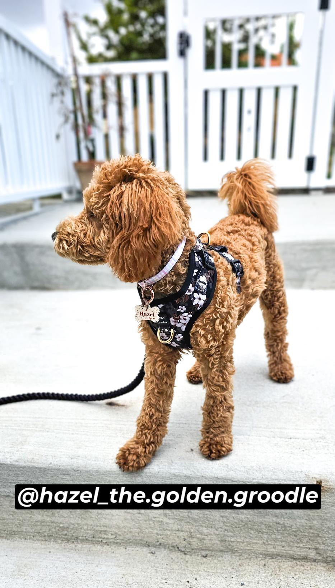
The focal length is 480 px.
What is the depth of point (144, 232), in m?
0.683
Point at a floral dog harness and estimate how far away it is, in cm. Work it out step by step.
Pixel: (190, 297)
Edge pixels: (161, 341), (223, 246)
Apparent span = sqrt((223 - 161)^2 + (341 - 246)^2) = 113 px
Physical span ≈ 18.0 cm
Depth = focal length * physical span / apparent span = 480 * 18.0 / 113 = 76.5 cm
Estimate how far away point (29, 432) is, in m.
0.901
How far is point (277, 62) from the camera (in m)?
2.507
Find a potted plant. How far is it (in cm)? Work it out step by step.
Pixel: (80, 121)
Edge pixels: (66, 13), (88, 184)
Apparent span = sqrt((88 - 66)^2 + (184 - 13)^2) = 172 px
Physical span ≈ 91.7 cm
Depth = focal length * physical span / apparent span = 480 * 91.7 / 172 = 255.9 cm
